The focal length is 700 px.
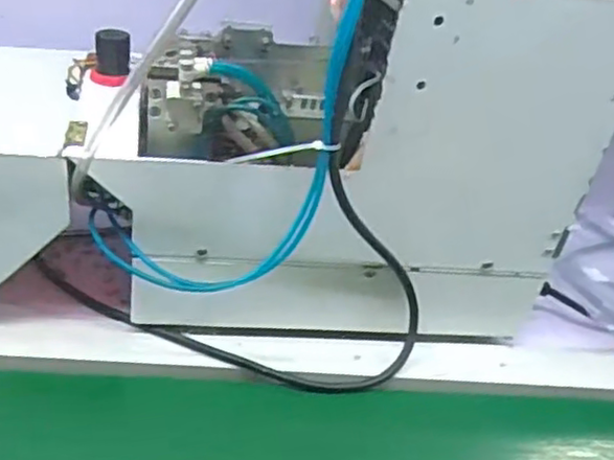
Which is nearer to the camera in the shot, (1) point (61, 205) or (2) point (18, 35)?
(1) point (61, 205)

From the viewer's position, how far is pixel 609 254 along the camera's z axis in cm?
79.5

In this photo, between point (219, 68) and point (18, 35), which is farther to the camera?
point (18, 35)

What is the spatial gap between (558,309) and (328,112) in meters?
0.347

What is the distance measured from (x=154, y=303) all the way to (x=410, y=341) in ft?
0.671

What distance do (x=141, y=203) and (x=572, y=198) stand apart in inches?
12.21

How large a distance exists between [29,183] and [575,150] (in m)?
0.375

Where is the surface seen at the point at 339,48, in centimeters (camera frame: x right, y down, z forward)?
(1.7, -10.6, 42.8)

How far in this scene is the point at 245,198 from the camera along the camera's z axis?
0.493 m

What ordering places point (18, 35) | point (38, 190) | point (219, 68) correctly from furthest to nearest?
point (18, 35), point (219, 68), point (38, 190)

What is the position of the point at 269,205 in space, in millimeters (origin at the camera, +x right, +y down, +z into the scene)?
(-27, -17, 496)

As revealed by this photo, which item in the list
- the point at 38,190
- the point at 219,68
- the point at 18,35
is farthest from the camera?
the point at 18,35

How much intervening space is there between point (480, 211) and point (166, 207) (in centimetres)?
22.9

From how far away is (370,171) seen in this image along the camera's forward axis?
19.61 inches

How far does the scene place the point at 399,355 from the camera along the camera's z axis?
21.95 inches

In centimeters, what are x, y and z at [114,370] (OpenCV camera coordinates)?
(-14.9, 10.9, 52.0)

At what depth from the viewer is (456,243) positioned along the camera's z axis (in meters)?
0.545

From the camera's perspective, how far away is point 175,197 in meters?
0.486

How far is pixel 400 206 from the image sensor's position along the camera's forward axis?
517 mm

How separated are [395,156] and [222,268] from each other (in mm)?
146

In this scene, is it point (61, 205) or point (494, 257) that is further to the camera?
point (494, 257)

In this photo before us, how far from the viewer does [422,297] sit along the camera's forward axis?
0.560 m

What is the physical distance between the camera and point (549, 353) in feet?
2.039
